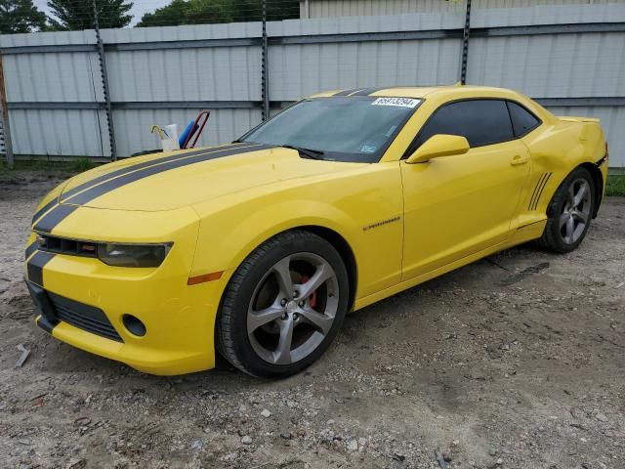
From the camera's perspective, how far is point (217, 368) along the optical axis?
2.68 m

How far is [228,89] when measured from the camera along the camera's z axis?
8.37 meters

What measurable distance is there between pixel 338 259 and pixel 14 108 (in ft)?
30.0

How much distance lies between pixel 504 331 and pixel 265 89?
6149 millimetres

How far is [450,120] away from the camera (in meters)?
3.39

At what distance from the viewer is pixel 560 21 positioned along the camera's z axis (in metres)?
7.16

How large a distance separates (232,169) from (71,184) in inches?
38.8

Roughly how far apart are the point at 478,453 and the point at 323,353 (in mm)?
966

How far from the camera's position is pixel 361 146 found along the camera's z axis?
305cm

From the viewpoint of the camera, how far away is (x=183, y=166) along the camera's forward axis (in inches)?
110

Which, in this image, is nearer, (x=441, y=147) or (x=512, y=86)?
(x=441, y=147)

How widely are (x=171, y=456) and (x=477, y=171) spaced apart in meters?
2.50

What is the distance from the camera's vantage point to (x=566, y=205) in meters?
4.39

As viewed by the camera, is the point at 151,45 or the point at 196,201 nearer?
the point at 196,201

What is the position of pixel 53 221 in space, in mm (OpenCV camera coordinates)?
(-1253, -64, 2416)

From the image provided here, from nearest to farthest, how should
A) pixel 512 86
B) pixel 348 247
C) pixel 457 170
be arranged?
pixel 348 247 < pixel 457 170 < pixel 512 86

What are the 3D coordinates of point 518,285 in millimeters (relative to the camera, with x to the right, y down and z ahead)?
(1552, 387, 3775)

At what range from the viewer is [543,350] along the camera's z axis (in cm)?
286

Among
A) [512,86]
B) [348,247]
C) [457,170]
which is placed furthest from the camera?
[512,86]

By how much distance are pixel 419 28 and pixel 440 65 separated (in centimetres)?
64

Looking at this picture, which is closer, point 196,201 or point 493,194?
point 196,201

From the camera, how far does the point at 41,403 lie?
7.87 feet

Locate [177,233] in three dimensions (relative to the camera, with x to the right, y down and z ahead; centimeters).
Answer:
(-56, -1, 209)
